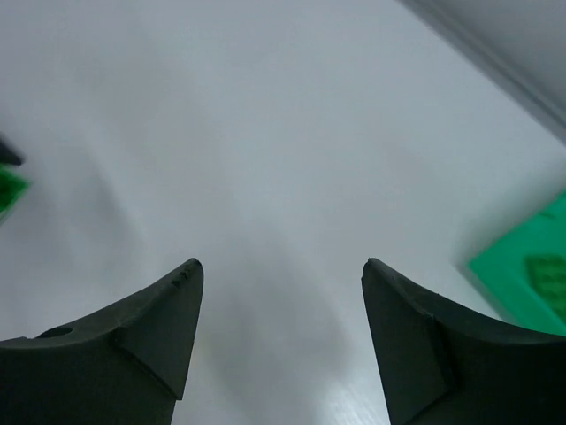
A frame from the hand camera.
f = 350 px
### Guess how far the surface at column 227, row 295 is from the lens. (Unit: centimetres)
35.0 cm or so.

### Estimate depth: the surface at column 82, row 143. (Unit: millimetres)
Looks like 429 mm.

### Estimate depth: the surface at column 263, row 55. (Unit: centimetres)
46.9 cm, roughly.

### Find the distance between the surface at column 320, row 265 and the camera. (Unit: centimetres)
It's roughly 35.7 cm from the lens.

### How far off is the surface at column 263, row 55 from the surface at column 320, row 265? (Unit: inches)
Somewhere around 11.7 in.

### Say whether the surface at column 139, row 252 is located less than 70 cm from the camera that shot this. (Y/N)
Y

